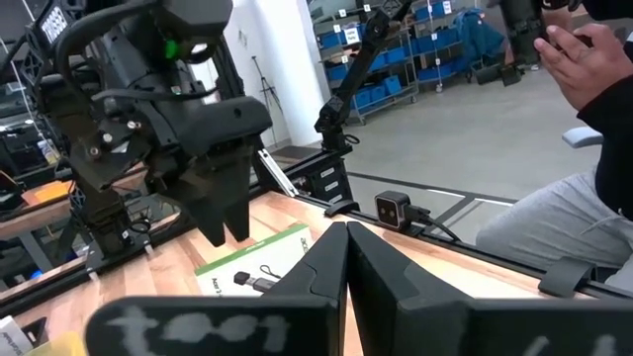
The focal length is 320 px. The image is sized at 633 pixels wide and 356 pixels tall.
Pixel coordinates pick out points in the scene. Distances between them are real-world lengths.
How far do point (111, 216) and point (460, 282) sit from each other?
2.130ft

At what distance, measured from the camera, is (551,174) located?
1927 millimetres

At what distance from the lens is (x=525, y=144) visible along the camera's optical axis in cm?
241.8

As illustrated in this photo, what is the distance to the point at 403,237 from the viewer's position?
454 mm

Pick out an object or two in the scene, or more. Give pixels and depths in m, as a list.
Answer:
- person (593,69): 0.384 m

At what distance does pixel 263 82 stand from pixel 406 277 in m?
4.088

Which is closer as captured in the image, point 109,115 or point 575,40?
point 109,115

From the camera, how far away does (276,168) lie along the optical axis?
0.777 m

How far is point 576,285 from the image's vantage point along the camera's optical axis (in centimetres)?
28.9

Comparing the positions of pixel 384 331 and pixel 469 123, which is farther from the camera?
pixel 469 123

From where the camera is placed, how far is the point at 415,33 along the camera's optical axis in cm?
448.6

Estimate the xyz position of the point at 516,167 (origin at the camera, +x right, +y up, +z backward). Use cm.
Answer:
(132.8, 9.1, -213.3)

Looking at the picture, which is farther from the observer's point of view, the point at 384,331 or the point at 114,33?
the point at 114,33

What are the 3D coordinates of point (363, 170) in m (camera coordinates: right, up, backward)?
(0.407, 0.097, -2.937)

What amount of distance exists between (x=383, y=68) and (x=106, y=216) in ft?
13.957

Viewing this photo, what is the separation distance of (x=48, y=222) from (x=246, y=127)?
6.352 feet

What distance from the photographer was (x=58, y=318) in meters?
0.528

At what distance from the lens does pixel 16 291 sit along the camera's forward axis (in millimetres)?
642
